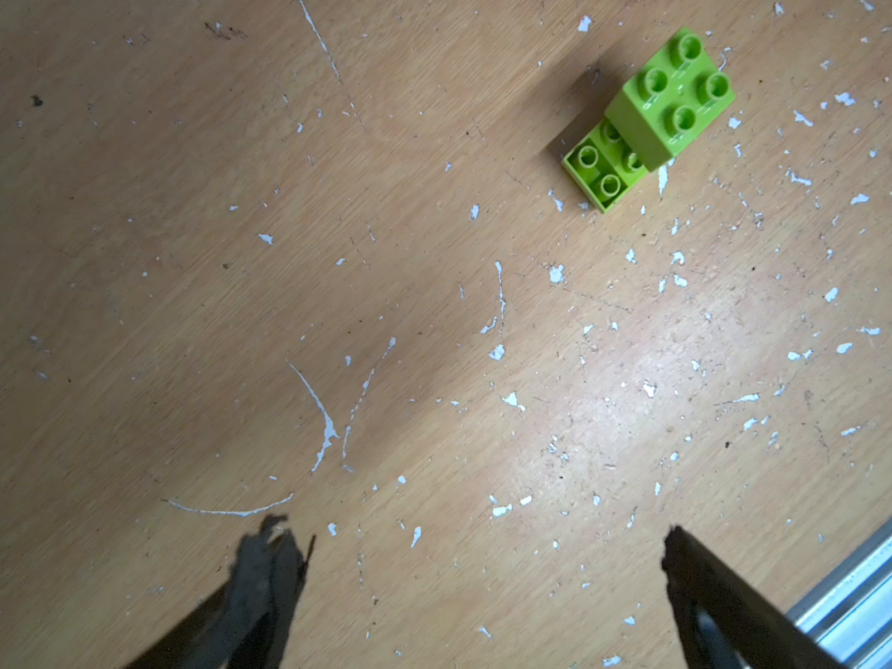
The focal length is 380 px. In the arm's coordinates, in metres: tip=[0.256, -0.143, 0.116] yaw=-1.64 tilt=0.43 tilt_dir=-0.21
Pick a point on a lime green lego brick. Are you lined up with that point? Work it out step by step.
Lime green lego brick: at (676, 96)
Spot straight below the gripper: (463, 428)
Error right in the picture ≈ 0.079 m
Error up in the picture ≈ 0.133 m
Picture right, in the arm's axes = (cos(yaw), sin(yaw)) = (cos(-1.64), sin(-1.64)) = (-0.069, -0.998)
Picture up, in the arm's axes = (-sin(yaw), cos(yaw)) = (0.998, -0.069)
Move = error right × picture right + error up × picture up = 0.079 × (-0.069, -0.998) + 0.133 × (0.998, -0.069) = (0.127, -0.088) m
Goal = tip + move = (0.256, -0.143) + (0.127, -0.088) = (0.383, -0.231) m
Distance to move = √(0.127² + (-0.088)²) = 0.155 m
Lined up (within 0.02 m)? 0.155 ≥ 0.02, so no
